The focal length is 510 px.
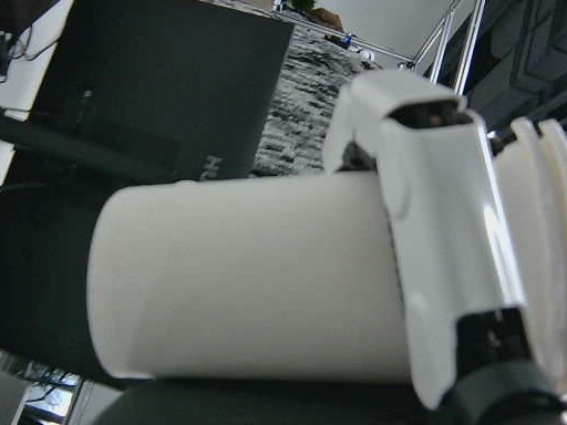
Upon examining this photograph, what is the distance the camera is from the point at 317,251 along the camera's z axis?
0.173 meters

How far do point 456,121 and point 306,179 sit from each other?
6.7 centimetres

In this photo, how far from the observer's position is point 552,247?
0.156 meters

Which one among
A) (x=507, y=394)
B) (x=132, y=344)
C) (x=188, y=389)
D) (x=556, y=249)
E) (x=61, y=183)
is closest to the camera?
(x=507, y=394)

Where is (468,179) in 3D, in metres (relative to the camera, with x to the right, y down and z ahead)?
(0.038, -0.007, 0.104)

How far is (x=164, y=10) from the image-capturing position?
0.722 meters

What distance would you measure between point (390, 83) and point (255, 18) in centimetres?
63.7

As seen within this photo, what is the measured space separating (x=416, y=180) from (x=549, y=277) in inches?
3.23

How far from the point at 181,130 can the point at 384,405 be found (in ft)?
1.988

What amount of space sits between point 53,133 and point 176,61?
198 millimetres

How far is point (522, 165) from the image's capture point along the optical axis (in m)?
0.146

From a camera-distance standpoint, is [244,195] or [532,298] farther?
[244,195]

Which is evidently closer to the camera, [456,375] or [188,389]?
[456,375]

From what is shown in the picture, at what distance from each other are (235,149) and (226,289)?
52.2 cm

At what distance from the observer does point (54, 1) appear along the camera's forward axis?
2.374ft

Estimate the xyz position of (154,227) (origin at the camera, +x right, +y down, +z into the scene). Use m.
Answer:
(-0.047, 0.005, 0.188)

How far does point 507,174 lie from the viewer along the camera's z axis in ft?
0.460

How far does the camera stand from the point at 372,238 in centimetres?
15.8

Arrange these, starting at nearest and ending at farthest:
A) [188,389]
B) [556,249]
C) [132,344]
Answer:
[188,389], [556,249], [132,344]

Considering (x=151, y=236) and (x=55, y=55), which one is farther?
(x=55, y=55)

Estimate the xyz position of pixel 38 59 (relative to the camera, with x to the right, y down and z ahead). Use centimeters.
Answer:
(-41.4, -25.9, 86.6)

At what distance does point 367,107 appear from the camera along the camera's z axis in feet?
0.412

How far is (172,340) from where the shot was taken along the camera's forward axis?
0.587 feet
